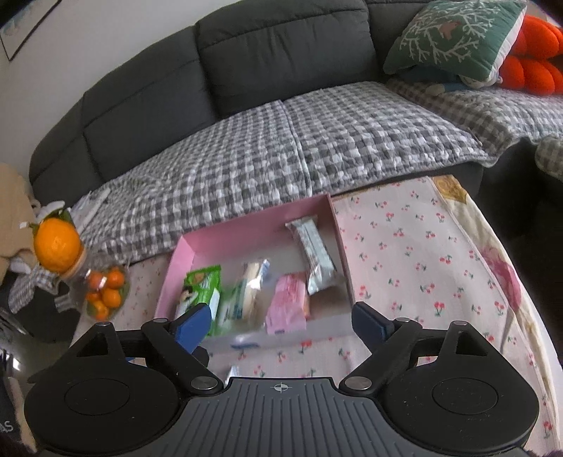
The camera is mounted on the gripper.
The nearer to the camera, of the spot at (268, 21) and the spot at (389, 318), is the spot at (389, 318).
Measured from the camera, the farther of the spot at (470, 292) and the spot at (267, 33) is the spot at (267, 33).
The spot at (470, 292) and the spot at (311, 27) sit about 83 cm from each other.
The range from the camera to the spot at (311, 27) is 61 cm.
